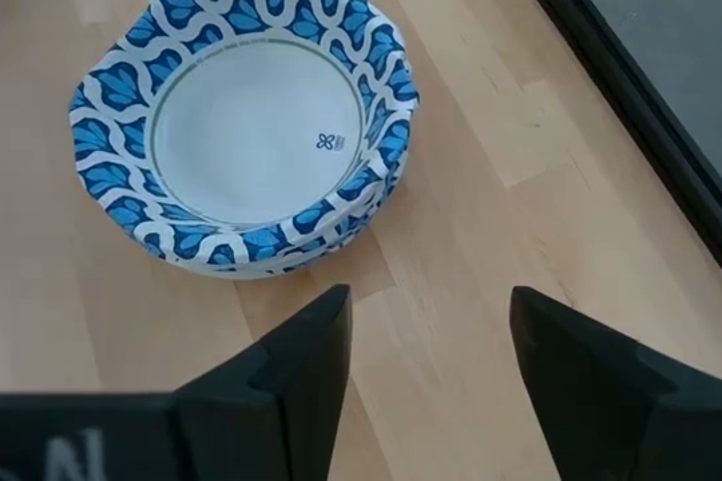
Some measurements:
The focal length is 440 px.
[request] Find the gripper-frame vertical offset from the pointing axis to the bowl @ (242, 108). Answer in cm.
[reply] Move 3.9cm up.
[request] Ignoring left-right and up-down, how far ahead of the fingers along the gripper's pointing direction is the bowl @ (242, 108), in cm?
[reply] About 18.4cm.
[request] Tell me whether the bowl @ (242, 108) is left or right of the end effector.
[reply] Left for the bowl @ (242, 108).
